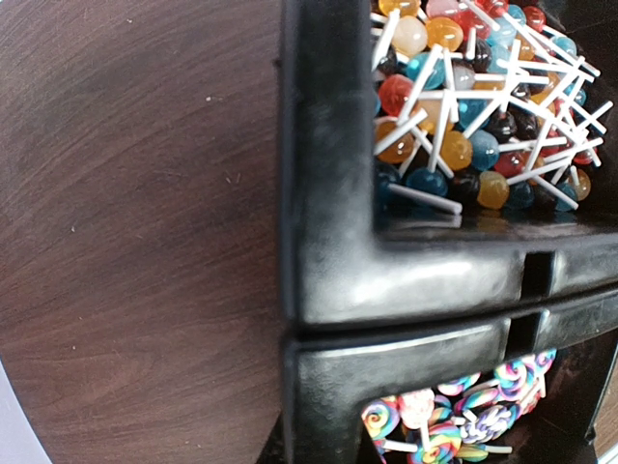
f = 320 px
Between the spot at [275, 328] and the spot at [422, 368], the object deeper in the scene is the spot at [275, 328].
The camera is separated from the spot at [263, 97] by 18.5 cm.
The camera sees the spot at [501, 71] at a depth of 10.2 cm.
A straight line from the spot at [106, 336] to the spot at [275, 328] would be 12.1 cm long.
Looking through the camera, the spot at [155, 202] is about 18.4 cm away.
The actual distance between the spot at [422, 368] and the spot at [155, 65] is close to 23.5 cm.
